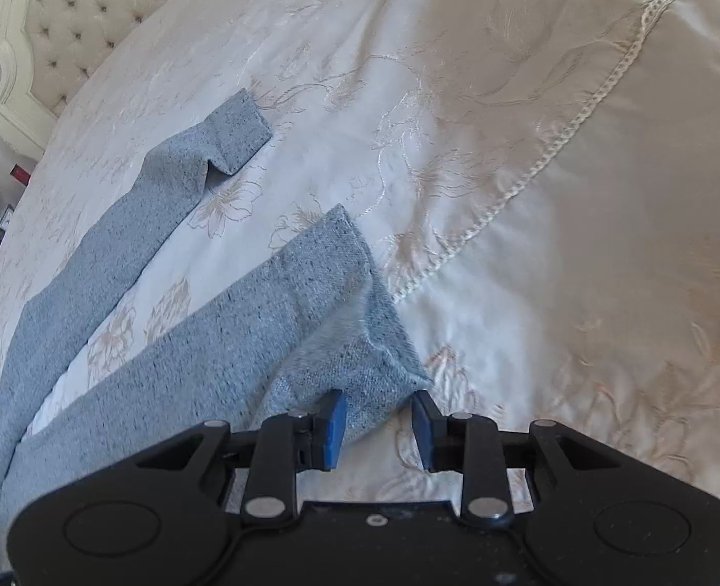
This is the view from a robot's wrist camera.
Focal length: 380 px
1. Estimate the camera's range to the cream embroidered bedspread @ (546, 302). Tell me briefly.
Maybe 15.9 cm.
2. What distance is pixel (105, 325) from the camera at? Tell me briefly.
I'd say 32.1 cm.
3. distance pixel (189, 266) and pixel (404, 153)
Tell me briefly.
Somewhere around 19.4 cm.
